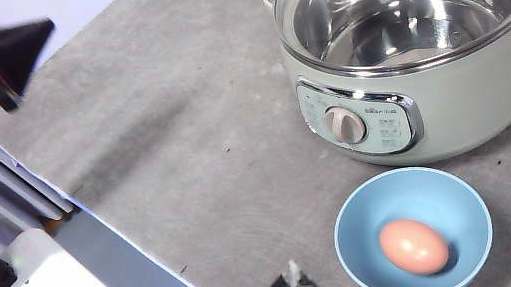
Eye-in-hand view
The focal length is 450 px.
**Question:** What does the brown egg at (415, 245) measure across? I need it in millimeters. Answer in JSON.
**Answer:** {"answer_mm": 58}

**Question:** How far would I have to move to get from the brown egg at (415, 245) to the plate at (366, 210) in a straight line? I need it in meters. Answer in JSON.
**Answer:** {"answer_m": 0.056}

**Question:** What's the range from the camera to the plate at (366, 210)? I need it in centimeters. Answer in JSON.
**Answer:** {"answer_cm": 40.1}

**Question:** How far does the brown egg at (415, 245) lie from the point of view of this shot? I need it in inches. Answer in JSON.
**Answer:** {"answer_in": 14.4}

